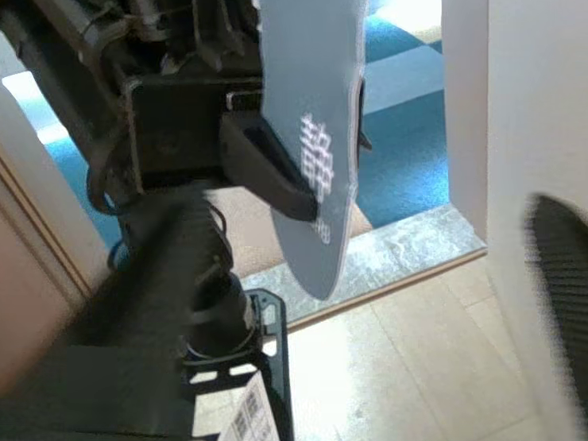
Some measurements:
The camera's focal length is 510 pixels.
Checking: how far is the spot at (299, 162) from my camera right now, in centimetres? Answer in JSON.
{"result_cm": 18.6}

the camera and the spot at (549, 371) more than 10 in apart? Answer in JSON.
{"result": true}

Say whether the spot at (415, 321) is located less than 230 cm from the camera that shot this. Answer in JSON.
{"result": true}

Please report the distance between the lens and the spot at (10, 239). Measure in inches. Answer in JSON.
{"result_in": 37.0}

